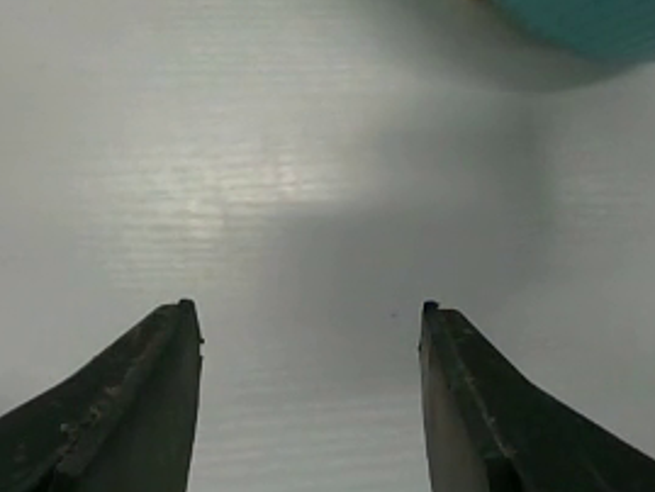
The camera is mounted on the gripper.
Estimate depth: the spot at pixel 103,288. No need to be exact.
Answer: 12 inches
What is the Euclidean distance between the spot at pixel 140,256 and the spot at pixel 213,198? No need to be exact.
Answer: 1 inch
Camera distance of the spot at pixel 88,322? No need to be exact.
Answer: 12 inches
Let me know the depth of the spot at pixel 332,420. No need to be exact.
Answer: 12 inches
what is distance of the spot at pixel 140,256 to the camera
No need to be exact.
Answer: 12 inches
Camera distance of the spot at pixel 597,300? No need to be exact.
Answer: 14 inches
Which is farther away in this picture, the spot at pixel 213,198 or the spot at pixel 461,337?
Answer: the spot at pixel 213,198
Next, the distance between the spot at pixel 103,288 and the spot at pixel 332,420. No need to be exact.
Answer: 3 inches
